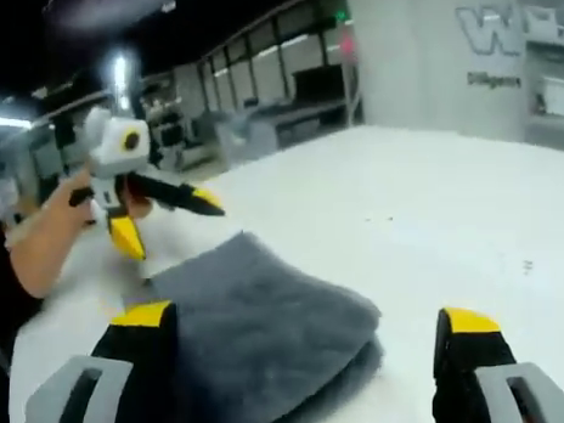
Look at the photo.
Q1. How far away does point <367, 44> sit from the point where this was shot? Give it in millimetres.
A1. 2021 mm

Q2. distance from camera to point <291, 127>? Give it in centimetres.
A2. 217.2 cm

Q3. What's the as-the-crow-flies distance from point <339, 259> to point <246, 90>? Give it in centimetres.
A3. 524.4 cm

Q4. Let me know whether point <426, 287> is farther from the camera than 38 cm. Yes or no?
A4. No

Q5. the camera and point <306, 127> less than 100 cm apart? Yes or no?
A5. No

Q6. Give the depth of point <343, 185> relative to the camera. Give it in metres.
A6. 0.482 m

